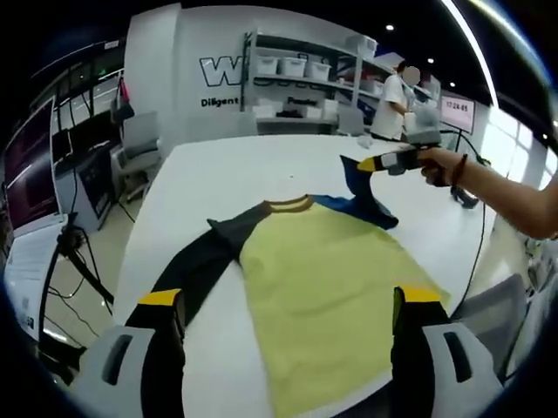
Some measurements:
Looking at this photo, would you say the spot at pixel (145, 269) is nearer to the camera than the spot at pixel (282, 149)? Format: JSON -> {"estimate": true}
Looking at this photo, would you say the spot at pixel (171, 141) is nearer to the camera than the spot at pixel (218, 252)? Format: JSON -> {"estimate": false}
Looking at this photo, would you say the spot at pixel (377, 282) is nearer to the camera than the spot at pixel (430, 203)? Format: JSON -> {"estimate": true}
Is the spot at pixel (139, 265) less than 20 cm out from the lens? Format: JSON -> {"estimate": false}
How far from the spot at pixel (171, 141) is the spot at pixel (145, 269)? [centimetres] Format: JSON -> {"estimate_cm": 243.6}
